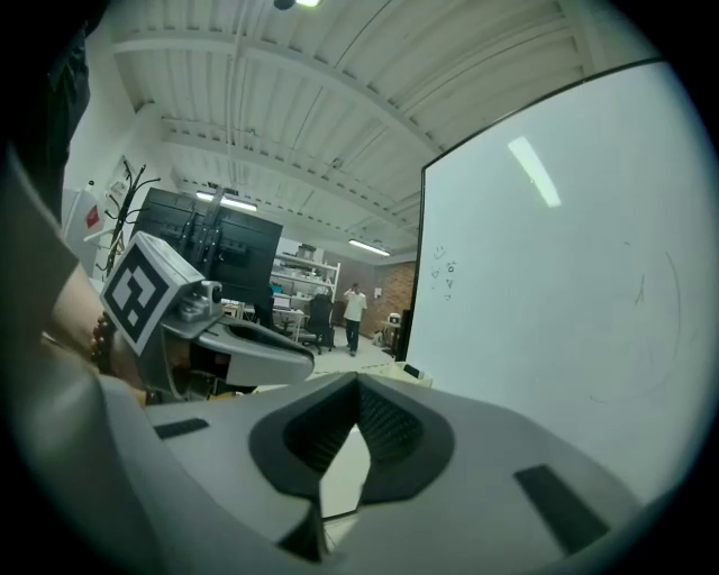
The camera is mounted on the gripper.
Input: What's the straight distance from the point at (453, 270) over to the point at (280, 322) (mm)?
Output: approximately 3143 millimeters
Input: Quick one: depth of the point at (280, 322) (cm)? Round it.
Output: approximately 293 centimeters
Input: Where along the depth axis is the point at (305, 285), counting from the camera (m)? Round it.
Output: approximately 3.94 meters
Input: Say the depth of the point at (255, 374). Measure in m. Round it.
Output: approximately 0.11 meters
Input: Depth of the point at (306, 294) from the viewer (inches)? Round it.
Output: approximately 155 inches
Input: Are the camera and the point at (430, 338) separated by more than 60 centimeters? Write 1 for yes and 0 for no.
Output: 0
